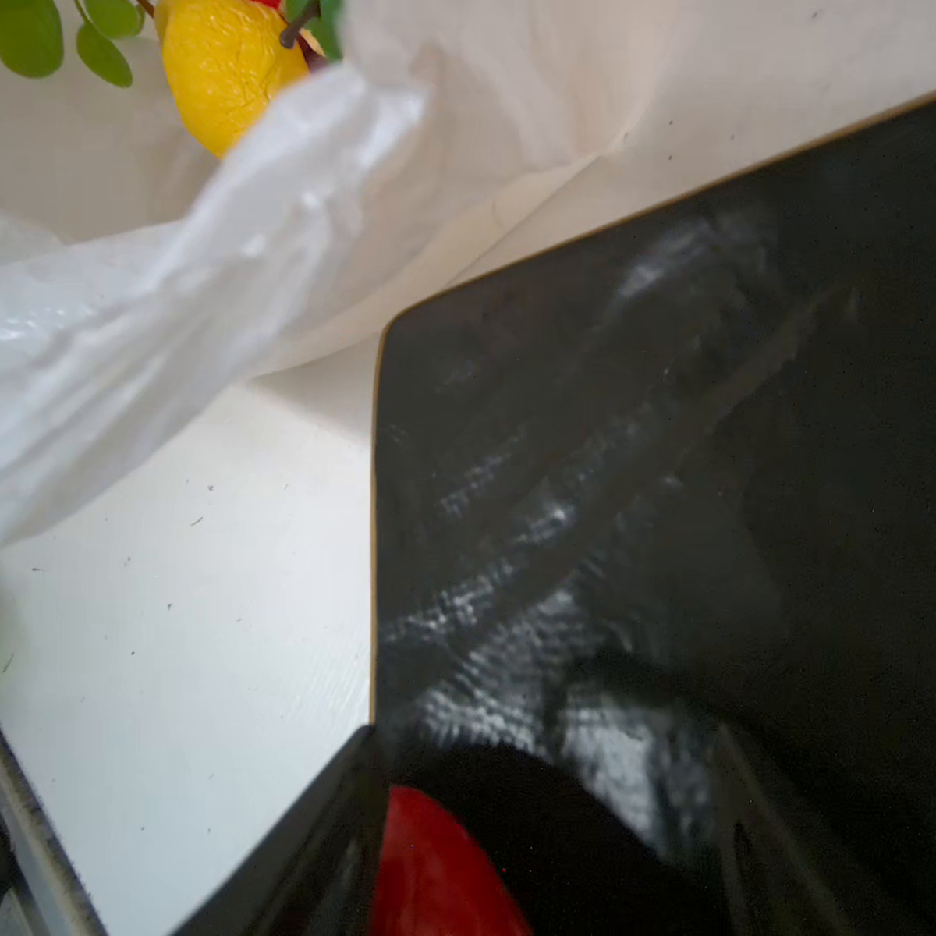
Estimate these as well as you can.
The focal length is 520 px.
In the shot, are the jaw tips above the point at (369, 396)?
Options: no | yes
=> no
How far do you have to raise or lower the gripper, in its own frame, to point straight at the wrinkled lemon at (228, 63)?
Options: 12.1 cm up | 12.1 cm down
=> 12.1 cm up
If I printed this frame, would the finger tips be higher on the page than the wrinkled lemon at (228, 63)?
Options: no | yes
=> no
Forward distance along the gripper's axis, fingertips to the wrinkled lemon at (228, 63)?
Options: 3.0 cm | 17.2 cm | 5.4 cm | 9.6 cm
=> 17.2 cm
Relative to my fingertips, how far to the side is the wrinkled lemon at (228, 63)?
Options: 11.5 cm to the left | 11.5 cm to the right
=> 11.5 cm to the left
